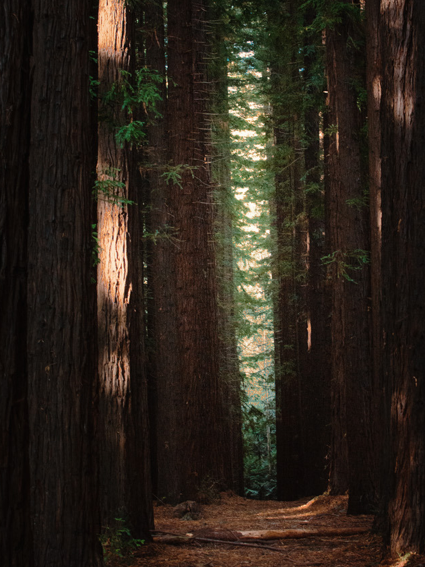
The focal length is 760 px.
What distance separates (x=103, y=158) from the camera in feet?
32.2

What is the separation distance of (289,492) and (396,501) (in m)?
12.8

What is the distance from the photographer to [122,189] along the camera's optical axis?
9752 millimetres

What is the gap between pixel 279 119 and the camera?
63.7ft

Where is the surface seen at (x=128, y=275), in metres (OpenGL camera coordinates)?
(-1.07, 0.11, -9.94)

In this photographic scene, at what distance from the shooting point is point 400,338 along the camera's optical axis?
8752 mm

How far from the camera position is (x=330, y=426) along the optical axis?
19031 millimetres

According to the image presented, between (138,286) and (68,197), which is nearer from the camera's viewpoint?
(68,197)

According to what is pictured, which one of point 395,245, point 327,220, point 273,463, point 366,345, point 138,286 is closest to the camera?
point 395,245

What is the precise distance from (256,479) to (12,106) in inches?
1009

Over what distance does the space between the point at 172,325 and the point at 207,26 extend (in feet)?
21.8

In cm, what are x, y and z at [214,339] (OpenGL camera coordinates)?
(5, -114, -1605)

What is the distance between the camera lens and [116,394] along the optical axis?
9.82 metres

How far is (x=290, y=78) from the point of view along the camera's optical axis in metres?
18.4

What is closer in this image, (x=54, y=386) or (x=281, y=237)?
(x=54, y=386)

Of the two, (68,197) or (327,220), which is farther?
(327,220)

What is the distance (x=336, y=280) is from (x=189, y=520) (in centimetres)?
482

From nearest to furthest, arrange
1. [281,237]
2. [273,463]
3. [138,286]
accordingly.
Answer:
[138,286] → [281,237] → [273,463]

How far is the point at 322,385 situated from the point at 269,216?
8.42 metres

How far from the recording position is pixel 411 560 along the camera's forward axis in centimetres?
844

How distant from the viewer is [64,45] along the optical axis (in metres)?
7.19

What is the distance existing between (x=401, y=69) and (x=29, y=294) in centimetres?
504

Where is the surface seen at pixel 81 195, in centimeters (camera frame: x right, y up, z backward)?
(-125, 85, -734)
